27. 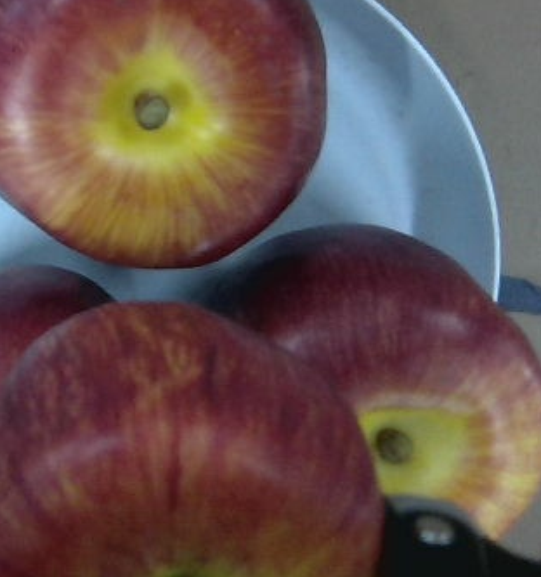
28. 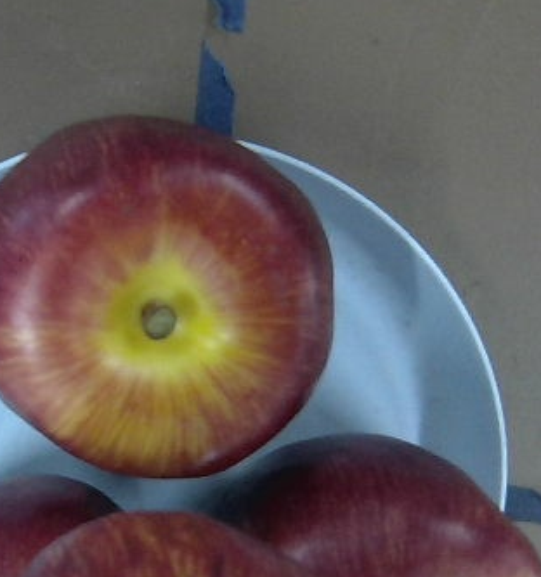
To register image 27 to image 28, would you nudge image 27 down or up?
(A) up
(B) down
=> B
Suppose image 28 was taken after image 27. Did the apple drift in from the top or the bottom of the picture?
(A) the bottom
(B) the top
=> B
